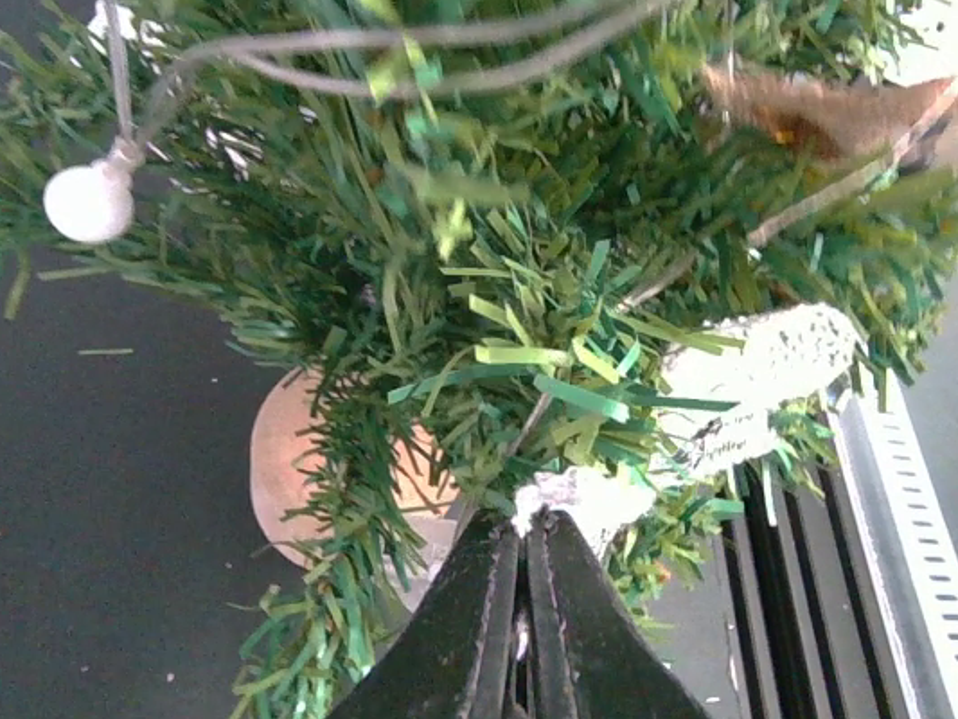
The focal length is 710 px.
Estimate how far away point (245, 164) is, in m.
0.177
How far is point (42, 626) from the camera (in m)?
0.280
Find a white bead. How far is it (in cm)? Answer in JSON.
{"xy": [90, 207], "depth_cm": 14.0}
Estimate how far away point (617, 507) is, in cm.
11.8
